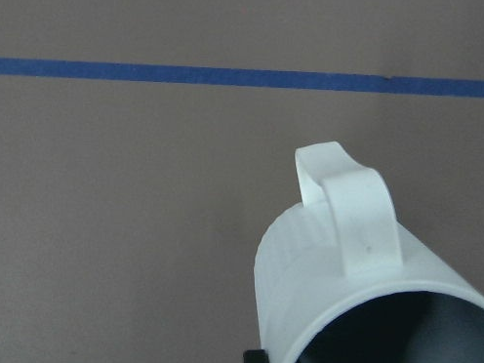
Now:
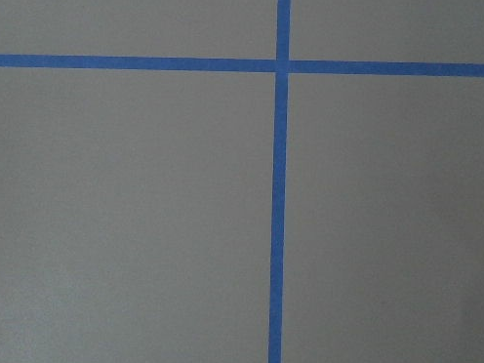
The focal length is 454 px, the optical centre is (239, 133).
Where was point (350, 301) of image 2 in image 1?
[34, 351]
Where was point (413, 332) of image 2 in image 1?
out of view
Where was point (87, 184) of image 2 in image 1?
out of view
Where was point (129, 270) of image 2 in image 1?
out of view
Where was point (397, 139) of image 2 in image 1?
[83, 160]
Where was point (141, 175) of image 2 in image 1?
out of view
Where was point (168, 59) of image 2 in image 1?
out of view
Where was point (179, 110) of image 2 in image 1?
out of view
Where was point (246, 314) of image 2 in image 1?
out of view
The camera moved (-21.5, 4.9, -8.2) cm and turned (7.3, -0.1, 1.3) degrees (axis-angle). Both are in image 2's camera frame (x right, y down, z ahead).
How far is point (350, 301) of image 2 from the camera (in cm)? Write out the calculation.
Match in image 1: (34, 351)
Lens distortion: small
Without the rotation = (34, 351) rotated by (-7.3, 0.1, -1.3) degrees = (26, 432)
Shift in x = 26 - 350 = -324 px
Pixels from centre = 26 - 239 = -213 px
Depth = (focal length * move right - pixels from centre * move ahead) / shift = (454 * (-21.5) - (-213) * (-8.2)) / (-324) = (-9761 - 1746.6) / (-324) = -11507.6 / (-324) = 35.5 cm
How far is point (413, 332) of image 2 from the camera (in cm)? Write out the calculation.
Match in image 1: out of view, so can't triangulate
Estimated depth ≈ 35.2 cm
